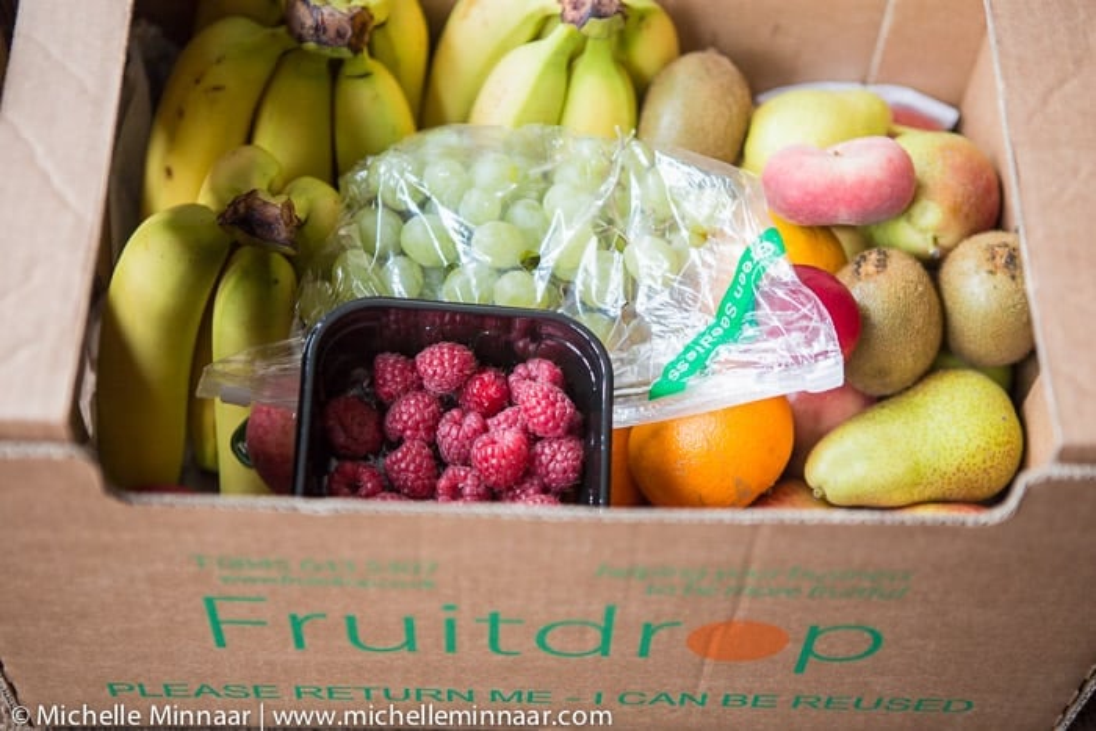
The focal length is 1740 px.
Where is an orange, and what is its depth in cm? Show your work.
Position in the image: (713, 454)
Edge pixels: (631, 475), (793, 435)
Size in pixels = √((793 - 631)² + (475 - 435)²) = 167 px
Real size ≈ 7.4 cm
Distance from the camera = focal length × real size / size in pixels = 1740 × 7.4 / 167 = 77.1 cm
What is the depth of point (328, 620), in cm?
71.7
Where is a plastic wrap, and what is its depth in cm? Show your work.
Position in the image: (586, 257)
Edge pixels: (346, 201), (830, 323)
Size in pixels = √((830 - 346)² + (323 - 201)²) = 499 px
Real size ≈ 23.3 cm
Distance from the camera = focal length × real size / size in pixels = 1740 × 23.3 / 499 = 81.2 cm
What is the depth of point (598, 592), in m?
0.698
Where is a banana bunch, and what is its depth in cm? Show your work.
Position in the image: (202, 315)
Edge pixels: (121, 487), (274, 158)
Size in pixels = √((274 - 121)² + (487 - 158)²) = 363 px
Real size ≈ 16.4 cm
Distance from the camera = focal length × real size / size in pixels = 1740 × 16.4 / 363 = 78.6 cm
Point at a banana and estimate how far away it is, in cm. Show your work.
Position in the image: (152, 342)
Edge pixels: (127, 486), (183, 204)
Size in pixels = √((183 - 127)² + (486 - 204)²) = 288 px
Real size ≈ 12.8 cm
Distance from the camera = focal length × real size / size in pixels = 1740 × 12.8 / 288 = 77.3 cm
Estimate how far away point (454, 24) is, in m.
0.899
